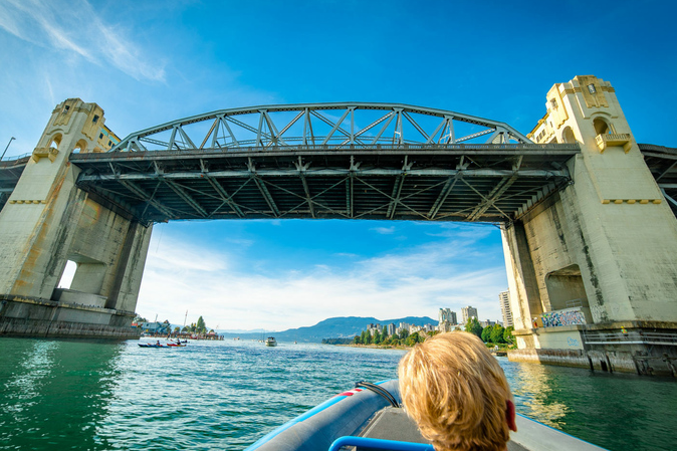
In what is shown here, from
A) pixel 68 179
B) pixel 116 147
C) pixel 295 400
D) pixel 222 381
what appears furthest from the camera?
pixel 116 147

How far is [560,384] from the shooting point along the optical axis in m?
13.8

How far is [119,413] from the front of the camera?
601 cm

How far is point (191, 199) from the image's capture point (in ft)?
96.7

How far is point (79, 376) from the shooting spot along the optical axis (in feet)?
29.5

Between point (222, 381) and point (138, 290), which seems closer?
point (222, 381)

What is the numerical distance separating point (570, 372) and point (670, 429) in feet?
44.9

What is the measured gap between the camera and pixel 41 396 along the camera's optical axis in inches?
255

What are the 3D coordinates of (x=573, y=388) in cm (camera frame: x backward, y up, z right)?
(-1266, -637, 914)

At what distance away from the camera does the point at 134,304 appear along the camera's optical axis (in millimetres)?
31028

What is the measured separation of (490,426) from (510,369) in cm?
2638

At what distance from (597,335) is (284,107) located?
30814 mm

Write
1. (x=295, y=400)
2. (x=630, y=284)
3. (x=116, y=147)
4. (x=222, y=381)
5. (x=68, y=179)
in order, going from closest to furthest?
(x=295, y=400) → (x=222, y=381) → (x=630, y=284) → (x=68, y=179) → (x=116, y=147)

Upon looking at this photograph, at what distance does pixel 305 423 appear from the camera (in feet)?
9.95

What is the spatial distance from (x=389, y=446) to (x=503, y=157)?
1031 inches

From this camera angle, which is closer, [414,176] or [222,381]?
[222,381]

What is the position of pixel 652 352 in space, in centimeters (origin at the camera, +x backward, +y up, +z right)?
(-1633, -630, 1559)

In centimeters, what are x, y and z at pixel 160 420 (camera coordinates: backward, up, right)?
(-592, -389, -360)

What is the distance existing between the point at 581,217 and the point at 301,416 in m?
24.1

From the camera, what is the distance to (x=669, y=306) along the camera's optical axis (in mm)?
17119

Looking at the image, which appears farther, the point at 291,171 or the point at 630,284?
the point at 291,171

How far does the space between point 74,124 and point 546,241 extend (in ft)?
138

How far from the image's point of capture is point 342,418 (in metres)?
3.48
